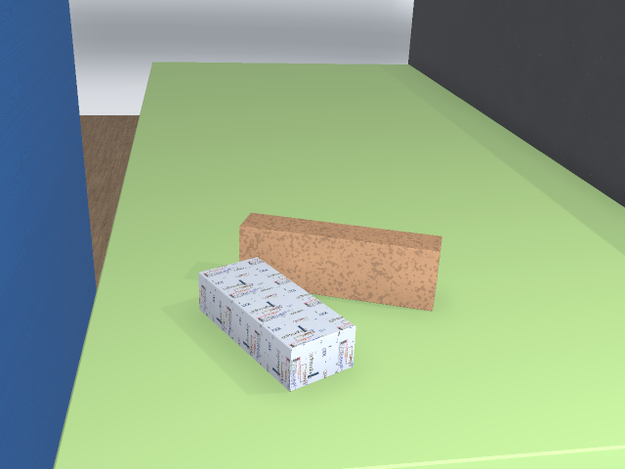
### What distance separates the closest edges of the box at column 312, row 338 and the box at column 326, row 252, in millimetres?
16 mm

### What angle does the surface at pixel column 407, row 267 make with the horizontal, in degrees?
90 deg

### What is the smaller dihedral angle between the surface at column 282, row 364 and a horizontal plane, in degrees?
90 deg

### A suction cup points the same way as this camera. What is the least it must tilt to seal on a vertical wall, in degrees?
24 deg

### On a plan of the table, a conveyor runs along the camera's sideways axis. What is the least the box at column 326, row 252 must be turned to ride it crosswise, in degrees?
78 deg

